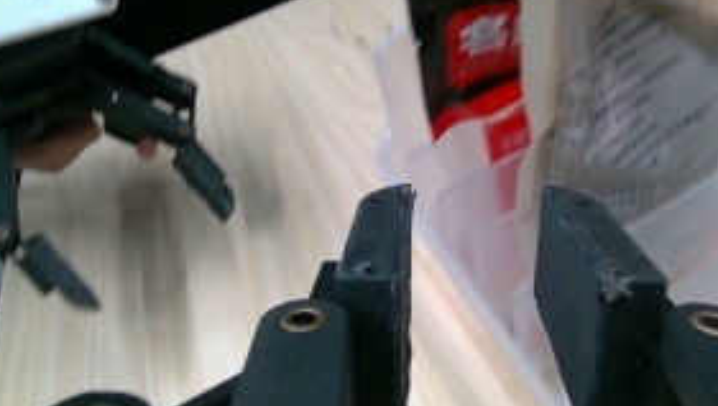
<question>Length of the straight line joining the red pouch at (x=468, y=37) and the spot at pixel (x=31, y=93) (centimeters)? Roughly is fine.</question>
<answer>20 cm</answer>
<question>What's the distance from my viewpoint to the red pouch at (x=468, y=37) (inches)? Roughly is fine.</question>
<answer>7 in</answer>
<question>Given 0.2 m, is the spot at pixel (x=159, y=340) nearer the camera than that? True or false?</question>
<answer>false</answer>
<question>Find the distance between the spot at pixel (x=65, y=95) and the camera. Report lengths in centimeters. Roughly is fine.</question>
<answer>27 cm</answer>
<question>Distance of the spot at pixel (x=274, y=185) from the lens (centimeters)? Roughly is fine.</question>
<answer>33 cm</answer>
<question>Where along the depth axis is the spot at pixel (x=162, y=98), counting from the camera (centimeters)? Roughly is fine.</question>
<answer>29 cm</answer>
